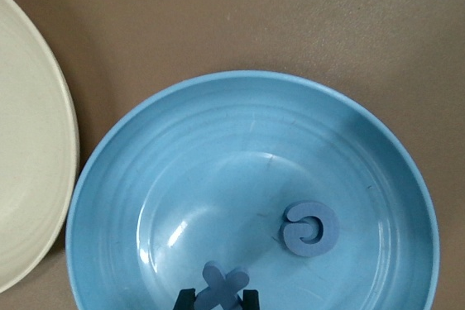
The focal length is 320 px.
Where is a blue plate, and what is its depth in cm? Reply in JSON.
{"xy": [190, 183], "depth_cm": 18.9}
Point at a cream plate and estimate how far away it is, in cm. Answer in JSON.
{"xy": [25, 126], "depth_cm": 19.3}
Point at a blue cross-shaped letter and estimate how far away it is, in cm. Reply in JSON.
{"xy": [223, 288], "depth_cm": 14.7}
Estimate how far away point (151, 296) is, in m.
0.200
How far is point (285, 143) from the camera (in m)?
0.180
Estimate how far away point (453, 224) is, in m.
0.185
